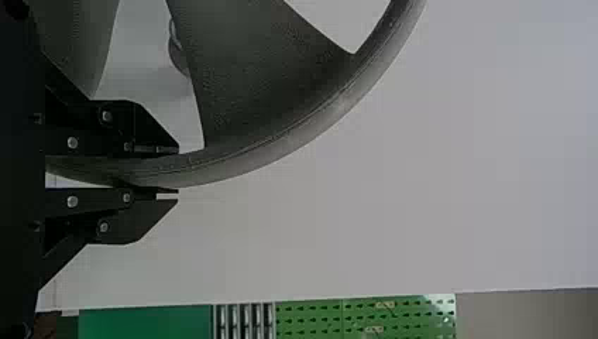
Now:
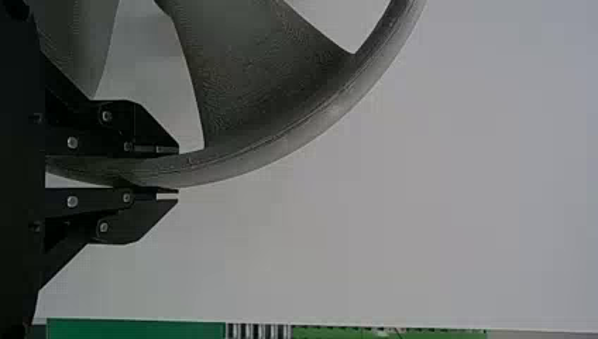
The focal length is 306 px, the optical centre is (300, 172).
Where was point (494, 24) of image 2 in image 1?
[415, 71]
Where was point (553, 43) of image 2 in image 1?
[456, 84]
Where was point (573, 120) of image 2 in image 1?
[473, 138]
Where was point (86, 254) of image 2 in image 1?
[113, 255]
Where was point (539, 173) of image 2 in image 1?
[453, 176]
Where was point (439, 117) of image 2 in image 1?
[380, 139]
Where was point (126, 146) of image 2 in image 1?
on the gripper
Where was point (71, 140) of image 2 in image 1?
on the gripper
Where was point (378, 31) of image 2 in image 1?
on the gripper
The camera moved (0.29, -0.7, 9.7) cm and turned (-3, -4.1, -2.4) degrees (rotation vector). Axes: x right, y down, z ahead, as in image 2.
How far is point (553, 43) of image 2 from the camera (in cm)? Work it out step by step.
Match in image 1: (456, 84)
Lens distortion: small
With the camera's turn undone = (456, 84) rotated by (3, 4.1, 2.4) degrees = (492, 70)
Disparity in x = 492 − 553 = -61 px
Pixels from centre = 492 − 300 = 192 px
Depth = (focal length × move right − pixels from centre × move ahead) / disparity = (306 × 0.29 − 192 × 9.7) / (-61) = (88.74 − 1862.4) / (-61) = -1773.66 / (-61) = 29.1 cm
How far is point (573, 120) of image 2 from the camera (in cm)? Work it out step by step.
Match in image 1: (473, 138)
Lens distortion: small
With the camera's turn undone = (473, 138) rotated by (3, 4.1, 2.4) degrees = (506, 128)
Disparity in x = 506 − 573 = -67 px
Pixels from centre = 506 − 300 = 206 px
Depth = (focal length × move right − pixels from centre × move ahead) / disparity = (306 × 0.29 − 206 × 9.7) / (-67) = (88.74 − 1998.2) / (-67) = -1909.46 / (-67) = 28.5 cm
